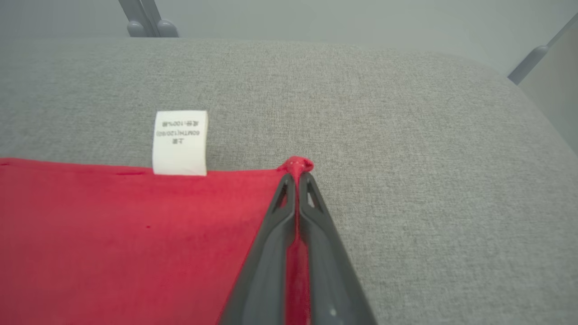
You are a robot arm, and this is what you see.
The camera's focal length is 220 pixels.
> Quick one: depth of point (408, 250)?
Depth: 12.0 cm.
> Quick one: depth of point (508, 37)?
Depth: 52.1 cm.
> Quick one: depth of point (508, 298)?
Depth: 11.1 cm.
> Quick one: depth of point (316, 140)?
Depth: 15.7 cm.
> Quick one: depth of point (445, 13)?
Depth: 48.1 cm.
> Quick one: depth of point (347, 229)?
Depth: 12.4 cm.
